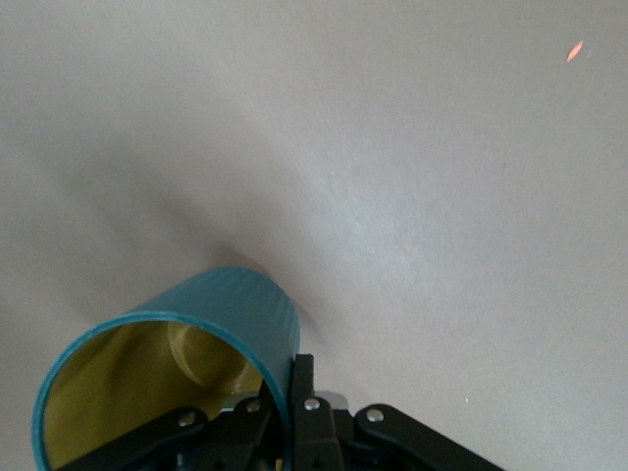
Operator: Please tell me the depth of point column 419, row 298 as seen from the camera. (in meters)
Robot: 0.235
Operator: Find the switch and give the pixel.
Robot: Can't see any switch.
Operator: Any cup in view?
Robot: Yes.
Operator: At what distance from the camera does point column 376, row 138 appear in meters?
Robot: 0.222
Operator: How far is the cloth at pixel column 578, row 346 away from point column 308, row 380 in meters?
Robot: Not in the image.
